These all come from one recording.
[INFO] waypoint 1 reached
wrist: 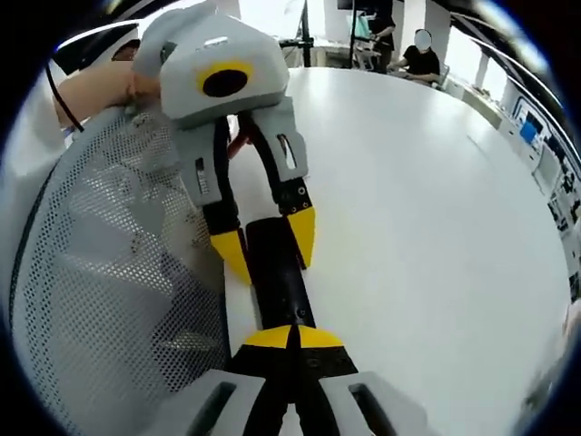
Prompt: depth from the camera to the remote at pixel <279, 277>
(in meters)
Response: 0.142 m

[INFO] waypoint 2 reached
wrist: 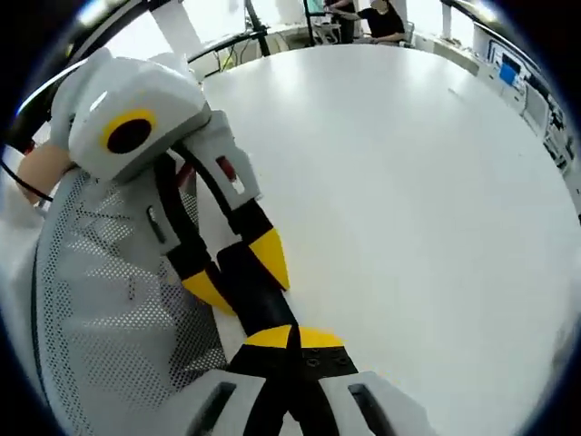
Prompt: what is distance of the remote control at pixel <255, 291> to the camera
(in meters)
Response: 0.131 m

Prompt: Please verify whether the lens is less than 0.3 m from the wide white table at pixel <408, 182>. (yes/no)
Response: yes

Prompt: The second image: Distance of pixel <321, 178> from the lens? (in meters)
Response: 0.184 m

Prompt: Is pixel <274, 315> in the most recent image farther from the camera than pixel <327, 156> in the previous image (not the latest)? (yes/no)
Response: no

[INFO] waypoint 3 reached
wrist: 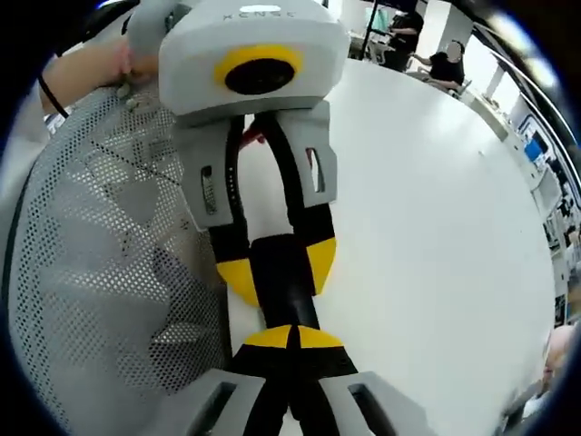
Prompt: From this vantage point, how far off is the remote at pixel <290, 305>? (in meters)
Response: 0.122 m

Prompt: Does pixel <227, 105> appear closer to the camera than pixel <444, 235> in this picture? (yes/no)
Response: yes

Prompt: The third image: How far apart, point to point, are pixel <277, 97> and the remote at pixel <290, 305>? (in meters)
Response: 0.120 m

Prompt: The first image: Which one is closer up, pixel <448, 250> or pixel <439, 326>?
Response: pixel <439, 326>

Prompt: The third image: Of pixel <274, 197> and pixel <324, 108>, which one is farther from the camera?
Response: pixel <274, 197>

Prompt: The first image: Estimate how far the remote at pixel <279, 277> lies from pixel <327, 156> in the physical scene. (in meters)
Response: 0.167 m

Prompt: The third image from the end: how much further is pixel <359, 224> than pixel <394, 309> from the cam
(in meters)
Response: 0.041 m

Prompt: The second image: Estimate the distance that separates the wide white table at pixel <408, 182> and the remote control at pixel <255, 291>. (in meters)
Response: 0.177 m

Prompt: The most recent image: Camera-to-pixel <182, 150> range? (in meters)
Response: 0.082 m

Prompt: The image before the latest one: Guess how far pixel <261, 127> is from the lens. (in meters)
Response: 0.239 m

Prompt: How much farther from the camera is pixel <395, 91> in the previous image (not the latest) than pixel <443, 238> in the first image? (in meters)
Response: 0.073 m

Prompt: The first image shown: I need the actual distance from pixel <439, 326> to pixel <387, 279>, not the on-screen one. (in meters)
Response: 0.076 m

